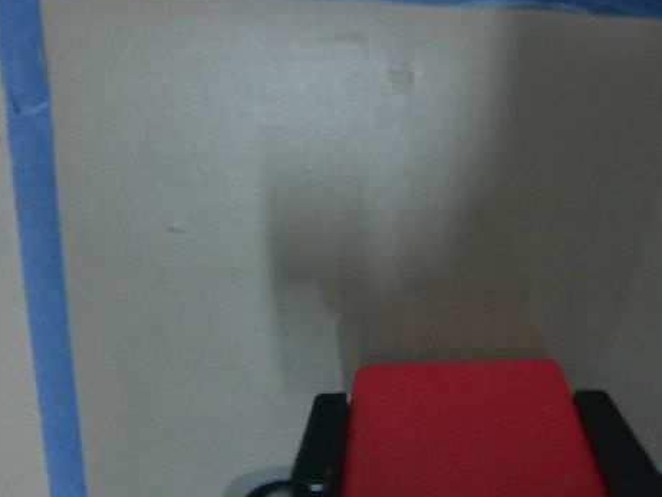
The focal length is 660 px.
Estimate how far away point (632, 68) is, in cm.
14.5
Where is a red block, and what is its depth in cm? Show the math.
Pixel: (458, 446)
Edges: (348, 446), (588, 446)
Size in pixels = 588 − 348 = 240 px
Real size ≈ 4.8 cm
Distance = focal length × real size / size in pixels = 660 × 4.8 / 240 = 13.2 cm
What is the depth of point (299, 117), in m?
0.150
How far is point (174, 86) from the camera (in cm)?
14.8
